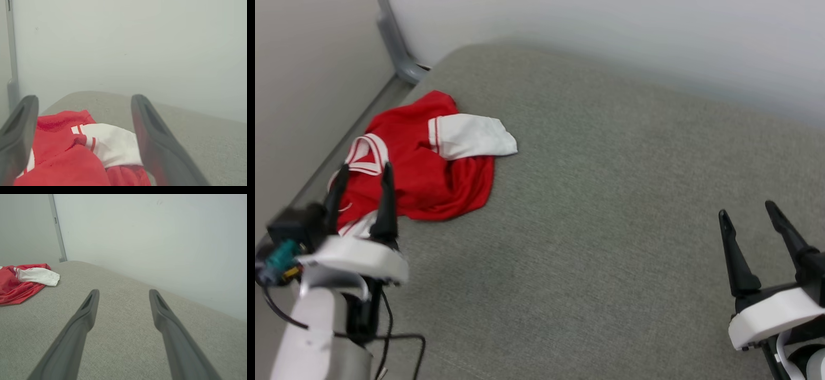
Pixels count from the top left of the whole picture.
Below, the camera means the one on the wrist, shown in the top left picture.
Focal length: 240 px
[INFO] point (111, 121) observed depth: 0.419 m
[INFO] which nearer point (12, 154) vs point (185, 42): Point (12, 154)
[INFO] measured depth of point (155, 152): 0.077 m
[INFO] front-most of point (72, 163), point (75, 85): Point (72, 163)
[INFO] point (82, 78) observed depth: 0.764 m
[INFO] 3D dist point (111, 121) to point (82, 78): 0.377 m
[INFO] dist point (75, 85) to point (72, 163): 0.567 m
